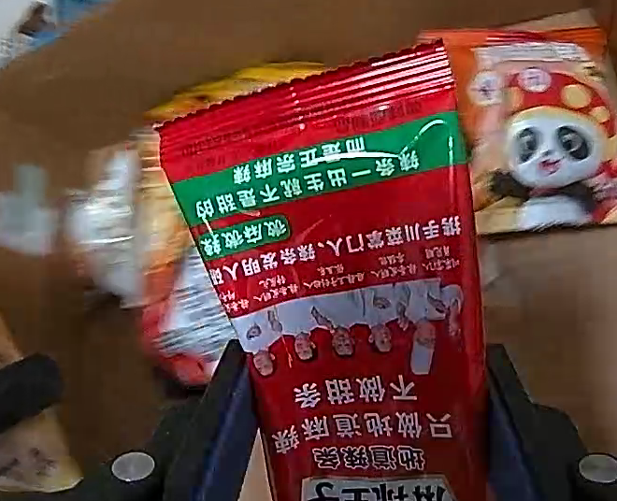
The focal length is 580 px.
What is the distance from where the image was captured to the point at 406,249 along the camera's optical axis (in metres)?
0.097

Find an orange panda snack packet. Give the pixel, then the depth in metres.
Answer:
(547, 135), 0.203 metres

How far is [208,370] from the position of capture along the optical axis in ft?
0.901

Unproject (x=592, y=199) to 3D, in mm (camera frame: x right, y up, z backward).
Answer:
(111, 19, -206)

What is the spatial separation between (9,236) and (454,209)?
0.294 m

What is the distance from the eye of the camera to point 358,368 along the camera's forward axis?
0.337 feet

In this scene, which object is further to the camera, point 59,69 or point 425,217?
point 59,69

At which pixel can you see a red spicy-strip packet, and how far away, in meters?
[360,322], 0.101 meters

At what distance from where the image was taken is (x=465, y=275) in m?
0.096

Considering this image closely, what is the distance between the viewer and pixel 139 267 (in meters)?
0.290

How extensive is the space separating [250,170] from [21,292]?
0.876ft

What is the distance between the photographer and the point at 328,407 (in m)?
0.106

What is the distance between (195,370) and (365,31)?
7.22 inches

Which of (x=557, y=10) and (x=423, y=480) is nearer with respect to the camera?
(x=423, y=480)

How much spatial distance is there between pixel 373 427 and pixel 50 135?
1.010 ft

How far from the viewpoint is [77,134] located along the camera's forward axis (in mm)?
336

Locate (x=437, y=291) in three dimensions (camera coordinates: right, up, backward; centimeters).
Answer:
(2.2, -0.7, -9.7)

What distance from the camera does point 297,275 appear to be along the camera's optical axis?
103mm

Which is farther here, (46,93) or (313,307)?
(46,93)
